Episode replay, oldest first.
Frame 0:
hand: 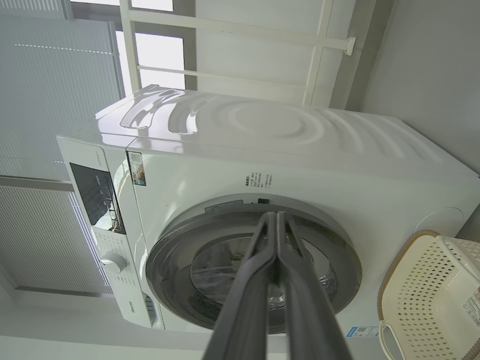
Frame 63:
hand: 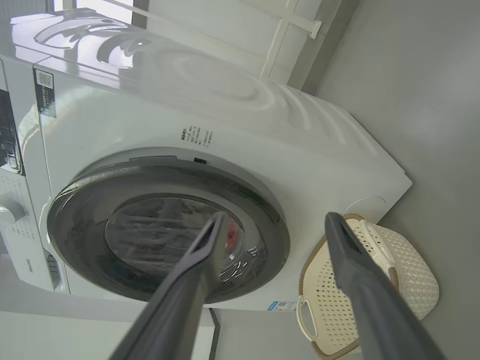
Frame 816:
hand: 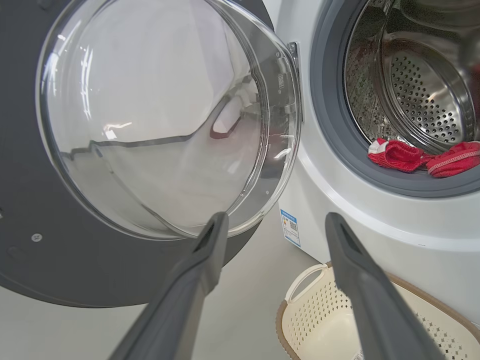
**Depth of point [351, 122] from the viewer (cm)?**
47.0 cm

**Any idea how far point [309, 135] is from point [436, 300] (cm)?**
36.6 cm

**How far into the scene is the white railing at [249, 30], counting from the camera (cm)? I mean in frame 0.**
117.0 cm

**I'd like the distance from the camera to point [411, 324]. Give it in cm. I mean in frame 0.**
52.1 cm

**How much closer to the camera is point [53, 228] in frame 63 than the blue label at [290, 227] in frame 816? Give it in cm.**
22.1 cm

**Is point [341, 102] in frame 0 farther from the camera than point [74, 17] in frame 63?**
yes

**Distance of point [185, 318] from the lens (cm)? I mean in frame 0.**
61.1 cm

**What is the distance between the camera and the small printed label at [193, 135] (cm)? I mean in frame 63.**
41.9 cm

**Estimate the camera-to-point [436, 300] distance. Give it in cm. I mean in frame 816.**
35.2 cm

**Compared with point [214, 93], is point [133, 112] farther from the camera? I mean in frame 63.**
no

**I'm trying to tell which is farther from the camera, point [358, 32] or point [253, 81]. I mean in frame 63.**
point [358, 32]

